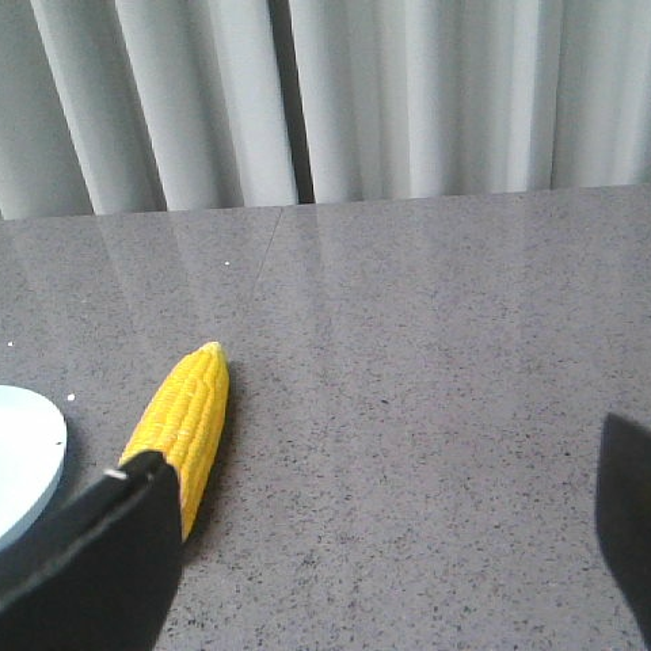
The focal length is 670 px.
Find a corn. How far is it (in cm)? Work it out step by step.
Position in the image: (181, 426)
Endpoints: (140, 422), (216, 446)
Apparent size = √((216 − 140)² + (446 − 422)²) = 80 px
True size ≈ 4.7 cm
Distance from the camera = focal length × true size / apparent size = 670 × 4.7 / 80 = 39.4 cm
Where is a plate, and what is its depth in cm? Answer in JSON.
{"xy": [8, 433], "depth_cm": 45.8}
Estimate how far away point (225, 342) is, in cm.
54.4
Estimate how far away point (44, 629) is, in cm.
7.3
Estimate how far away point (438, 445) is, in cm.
42.9
